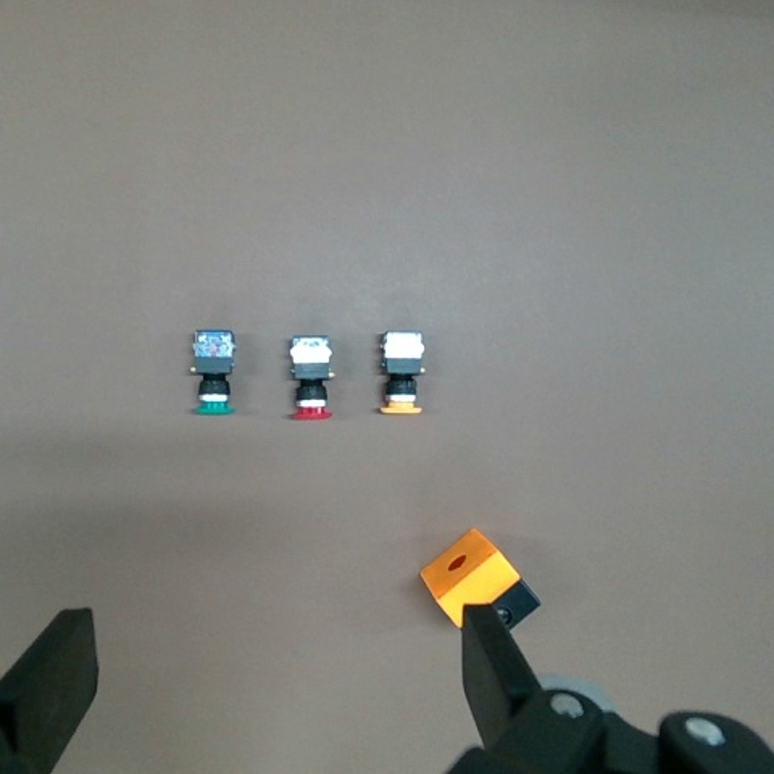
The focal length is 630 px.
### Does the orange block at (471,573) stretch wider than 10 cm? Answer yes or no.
no

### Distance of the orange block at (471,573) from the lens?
It's roughly 54.9 cm from the lens.

